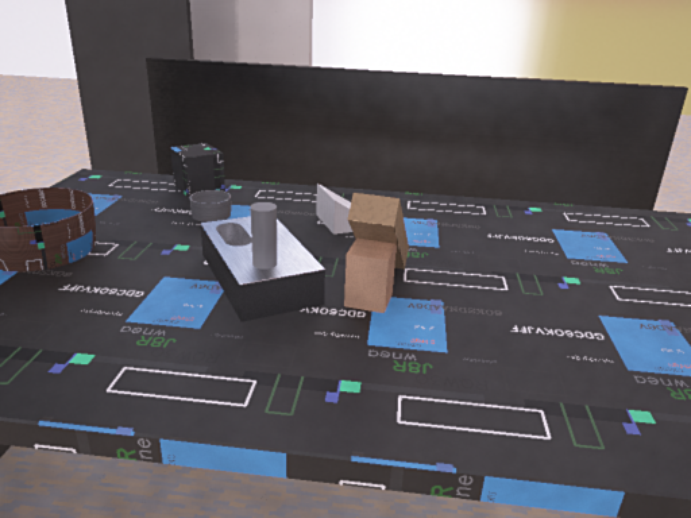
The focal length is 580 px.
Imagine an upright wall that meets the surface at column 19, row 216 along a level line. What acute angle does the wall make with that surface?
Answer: roughly 6 degrees
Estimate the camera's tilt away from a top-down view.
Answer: roughly 64 degrees
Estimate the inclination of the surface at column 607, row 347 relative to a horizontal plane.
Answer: roughly 0 degrees
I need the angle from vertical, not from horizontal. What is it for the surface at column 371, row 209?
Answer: roughly 43 degrees
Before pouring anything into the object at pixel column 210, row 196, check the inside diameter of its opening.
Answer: roughly 5.6 centimeters
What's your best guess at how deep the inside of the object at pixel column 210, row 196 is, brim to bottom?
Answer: roughly 2.2 centimeters
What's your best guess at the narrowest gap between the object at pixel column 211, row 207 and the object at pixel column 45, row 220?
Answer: roughly 13.6 centimeters
